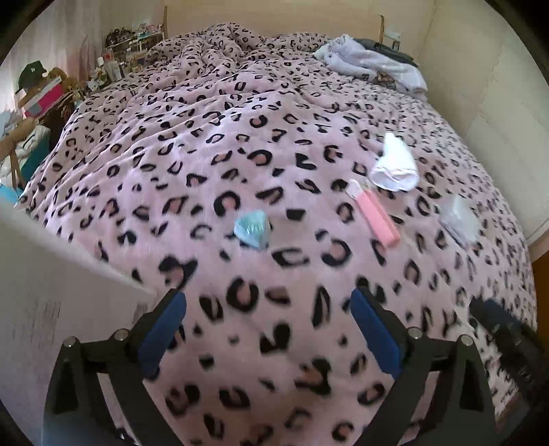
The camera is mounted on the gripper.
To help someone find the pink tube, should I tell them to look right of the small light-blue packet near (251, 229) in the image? yes
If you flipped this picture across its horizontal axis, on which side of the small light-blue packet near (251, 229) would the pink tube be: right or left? right
